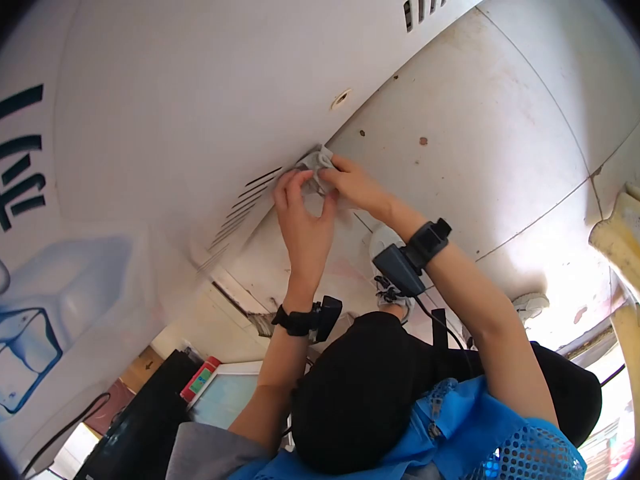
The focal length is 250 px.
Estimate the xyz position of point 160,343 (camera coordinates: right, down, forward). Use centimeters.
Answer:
(-136.1, 86.7, 163.1)

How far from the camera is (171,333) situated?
1.425m

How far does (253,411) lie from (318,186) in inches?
13.23

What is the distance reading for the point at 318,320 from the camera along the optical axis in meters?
0.361

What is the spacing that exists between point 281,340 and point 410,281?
0.193 metres

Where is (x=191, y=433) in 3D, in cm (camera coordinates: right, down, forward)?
(-13.4, 19.9, 16.8)

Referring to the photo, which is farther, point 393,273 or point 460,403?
point 393,273

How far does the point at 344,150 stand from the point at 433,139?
0.175 metres

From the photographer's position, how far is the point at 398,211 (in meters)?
0.286

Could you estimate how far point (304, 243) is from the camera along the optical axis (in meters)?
0.325

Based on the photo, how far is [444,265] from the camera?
256mm

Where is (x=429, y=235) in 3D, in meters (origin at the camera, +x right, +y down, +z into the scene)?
(0.127, -0.006, 0.264)

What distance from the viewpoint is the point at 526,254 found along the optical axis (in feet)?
1.286

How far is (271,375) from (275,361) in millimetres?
21

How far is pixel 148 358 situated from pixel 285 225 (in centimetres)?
314.9

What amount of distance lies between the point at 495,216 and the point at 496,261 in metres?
0.103

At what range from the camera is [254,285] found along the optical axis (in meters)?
0.794

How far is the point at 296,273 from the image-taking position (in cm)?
33.8

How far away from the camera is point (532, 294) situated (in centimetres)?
40.9
